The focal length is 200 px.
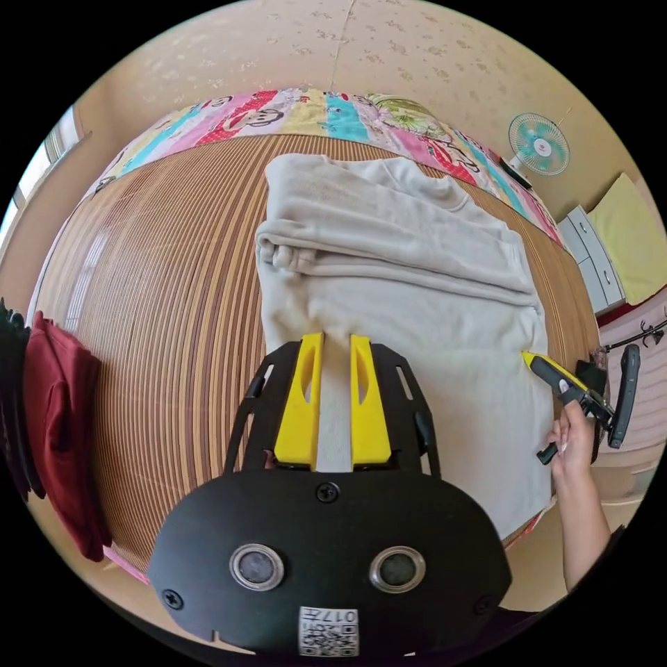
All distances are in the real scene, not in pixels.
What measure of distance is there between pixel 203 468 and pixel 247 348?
138mm

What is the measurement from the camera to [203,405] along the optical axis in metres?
0.163

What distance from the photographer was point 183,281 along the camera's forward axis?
187 mm

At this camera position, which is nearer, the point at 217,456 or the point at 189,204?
the point at 217,456

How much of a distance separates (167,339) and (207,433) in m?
0.113

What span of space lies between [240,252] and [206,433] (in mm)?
208

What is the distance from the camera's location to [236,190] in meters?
0.233

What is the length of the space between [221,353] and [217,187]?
0.288 m

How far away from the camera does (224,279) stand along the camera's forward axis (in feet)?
0.647

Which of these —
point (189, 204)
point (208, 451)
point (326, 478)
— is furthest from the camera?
point (189, 204)

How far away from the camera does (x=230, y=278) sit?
19.9cm

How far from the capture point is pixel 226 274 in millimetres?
199

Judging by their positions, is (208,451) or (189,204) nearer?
(208,451)

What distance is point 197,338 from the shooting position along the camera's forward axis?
17.7 cm

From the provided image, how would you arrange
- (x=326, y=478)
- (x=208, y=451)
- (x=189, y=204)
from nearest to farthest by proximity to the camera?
(x=326, y=478) < (x=208, y=451) < (x=189, y=204)

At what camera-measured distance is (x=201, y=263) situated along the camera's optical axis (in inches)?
7.74

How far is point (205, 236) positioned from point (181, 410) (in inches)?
8.63

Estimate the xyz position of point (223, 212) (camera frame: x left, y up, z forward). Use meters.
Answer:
(0.166, 0.185, 0.219)

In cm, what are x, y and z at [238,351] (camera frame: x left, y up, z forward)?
(10.0, -1.1, 18.3)

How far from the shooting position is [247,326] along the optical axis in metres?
0.190

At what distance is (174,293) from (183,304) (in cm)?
2.4

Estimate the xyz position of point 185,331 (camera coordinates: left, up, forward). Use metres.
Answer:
(0.167, 0.010, 0.176)
